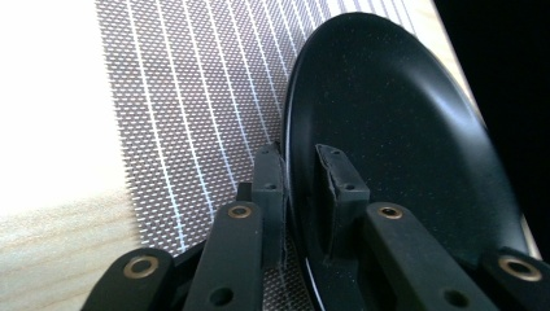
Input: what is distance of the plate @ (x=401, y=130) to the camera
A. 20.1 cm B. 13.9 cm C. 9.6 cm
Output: A.
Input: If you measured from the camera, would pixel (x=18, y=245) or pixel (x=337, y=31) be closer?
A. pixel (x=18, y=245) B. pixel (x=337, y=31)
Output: A.
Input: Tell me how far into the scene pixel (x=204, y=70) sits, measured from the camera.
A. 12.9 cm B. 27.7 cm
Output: A.
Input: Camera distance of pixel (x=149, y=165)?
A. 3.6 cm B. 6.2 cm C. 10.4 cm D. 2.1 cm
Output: C.
